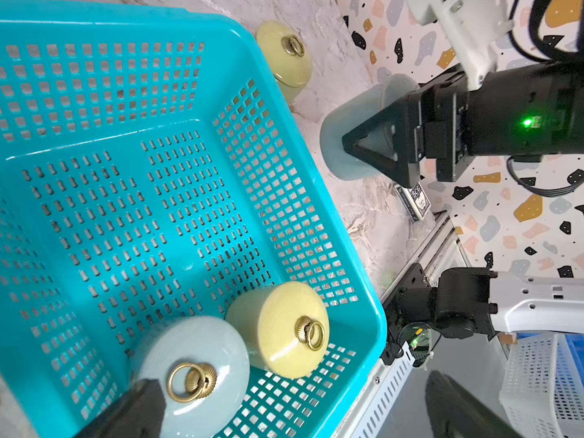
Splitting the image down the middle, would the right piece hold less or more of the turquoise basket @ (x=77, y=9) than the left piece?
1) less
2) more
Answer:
1
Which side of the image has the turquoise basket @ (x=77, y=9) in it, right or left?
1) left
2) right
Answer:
1
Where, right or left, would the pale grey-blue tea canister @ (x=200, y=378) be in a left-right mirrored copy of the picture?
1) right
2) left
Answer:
1
